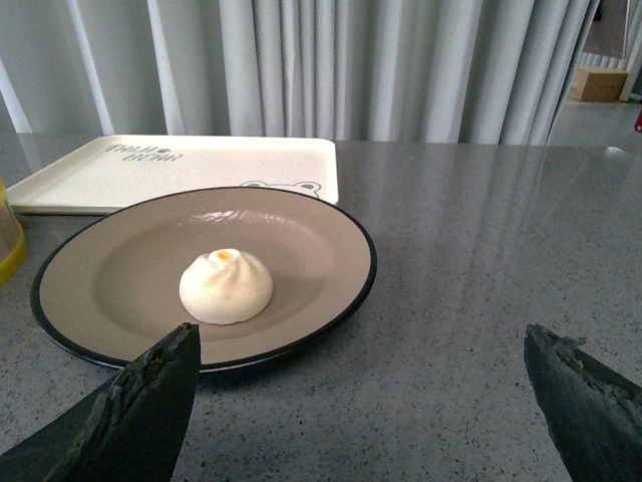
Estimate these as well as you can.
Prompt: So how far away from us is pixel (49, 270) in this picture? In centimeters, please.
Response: 25.4 cm

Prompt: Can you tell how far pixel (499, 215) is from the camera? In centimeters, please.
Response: 45.4 cm

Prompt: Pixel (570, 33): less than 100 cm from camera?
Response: yes

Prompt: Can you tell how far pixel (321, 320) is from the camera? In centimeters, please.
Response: 22.4 cm

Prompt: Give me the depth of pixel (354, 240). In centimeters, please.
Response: 30.2 cm

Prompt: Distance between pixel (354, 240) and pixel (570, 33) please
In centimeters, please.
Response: 56.3 cm

